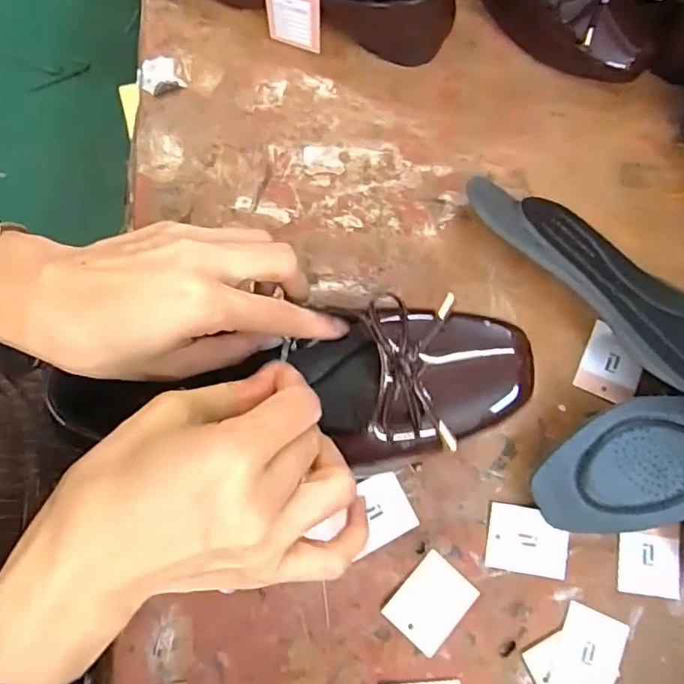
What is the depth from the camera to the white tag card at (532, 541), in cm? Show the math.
Opposite edges: (487, 534), (568, 548)
Physical size parallel to the image plane ≈ 5.3 cm
Apparent size = √((568 - 487)² + (548 - 534)²) = 82 px
Focal length ≈ 560 px
Distance = focal length × physical size / apparent size = 560 × 5.3 / 82 = 36.2 cm
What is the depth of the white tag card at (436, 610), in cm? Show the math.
Opposite edges: (458, 571), (404, 636)
Physical size parallel to the image plane ≈ 5.2 cm
Apparent size = √((458 - 404)² + (636 - 571)²) = 85 px
Distance = focal length × physical size / apparent size = 560 × 5.2 / 85 = 34.3 cm
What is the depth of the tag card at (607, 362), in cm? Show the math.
Opposite edges: (605, 323), (579, 389)
Physical size parallel to the image plane ≈ 4.8 cm
Apparent size = √((605 - 579)² + (389 - 323)²) = 71 px
Distance = focal length × physical size / apparent size = 560 × 4.8 / 71 = 37.9 cm
